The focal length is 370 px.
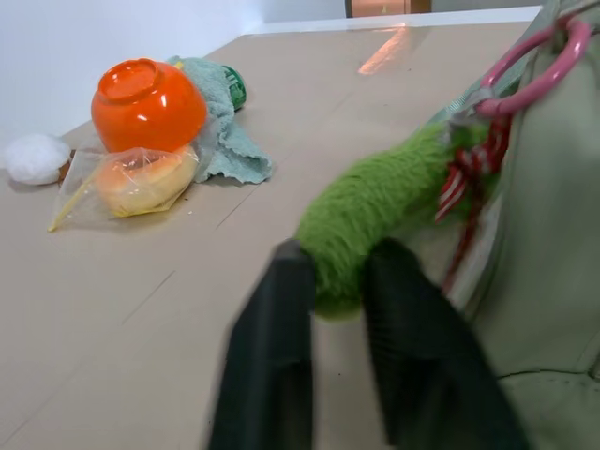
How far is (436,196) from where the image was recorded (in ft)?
0.309

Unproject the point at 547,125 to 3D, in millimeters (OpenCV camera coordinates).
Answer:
(49, -20, 73)

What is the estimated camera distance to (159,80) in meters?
0.333

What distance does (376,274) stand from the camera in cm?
7.6

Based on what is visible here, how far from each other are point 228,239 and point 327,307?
0.700 feet

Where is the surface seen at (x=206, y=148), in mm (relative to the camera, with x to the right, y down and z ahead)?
(-95, -78, 373)

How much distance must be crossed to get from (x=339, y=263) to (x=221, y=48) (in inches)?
31.20

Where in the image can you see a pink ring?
(545,67)

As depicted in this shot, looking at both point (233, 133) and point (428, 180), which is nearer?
point (428, 180)

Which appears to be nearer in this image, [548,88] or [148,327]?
[548,88]

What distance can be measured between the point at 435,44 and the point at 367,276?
0.566 metres

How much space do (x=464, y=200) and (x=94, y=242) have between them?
0.318 meters

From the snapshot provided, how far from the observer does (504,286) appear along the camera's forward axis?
8.1 centimetres

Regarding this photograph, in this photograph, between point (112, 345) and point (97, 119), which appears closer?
point (112, 345)

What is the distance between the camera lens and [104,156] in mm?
338

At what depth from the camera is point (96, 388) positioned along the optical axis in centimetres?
20.7

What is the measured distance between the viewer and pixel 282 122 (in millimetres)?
427

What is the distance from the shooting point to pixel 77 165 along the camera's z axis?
34.6 centimetres
